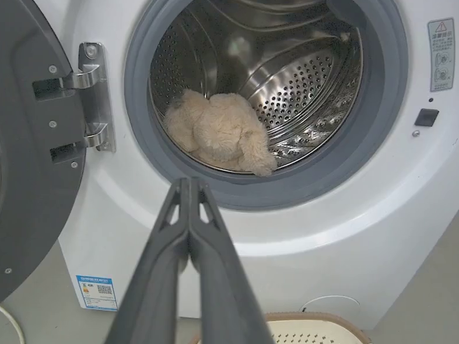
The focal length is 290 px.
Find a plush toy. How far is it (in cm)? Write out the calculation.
Position in the image: (215, 128)
Endpoints: (215, 166), (230, 93)
Size in the image = sqrt((230 - 215)^2 + (166 - 93)^2) = 75 px
Physical size: about 12.7 cm
Distance = focal length * physical size / size in the image = 290 * 12.7 / 75 = 49.1 cm
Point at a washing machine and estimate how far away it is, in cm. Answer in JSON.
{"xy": [13, 70], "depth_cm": 26.0}
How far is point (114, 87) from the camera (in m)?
0.357
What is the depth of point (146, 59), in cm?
33.3
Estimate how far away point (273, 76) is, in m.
0.675
